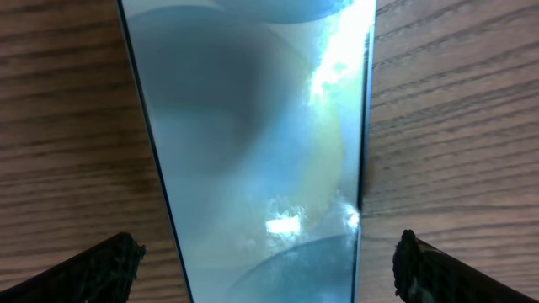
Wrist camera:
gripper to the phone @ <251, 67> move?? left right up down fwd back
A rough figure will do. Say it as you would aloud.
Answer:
Left by five millimetres; up by fifty-eight millimetres; forward by eighteen millimetres.
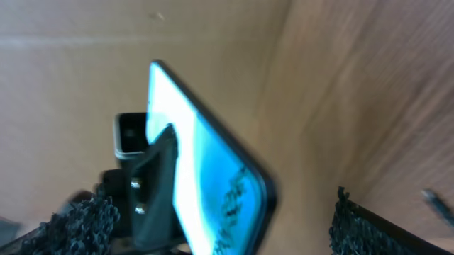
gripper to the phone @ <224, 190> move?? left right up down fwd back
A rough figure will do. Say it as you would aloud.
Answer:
Right by zero millimetres; up by nine millimetres; forward by two millimetres.
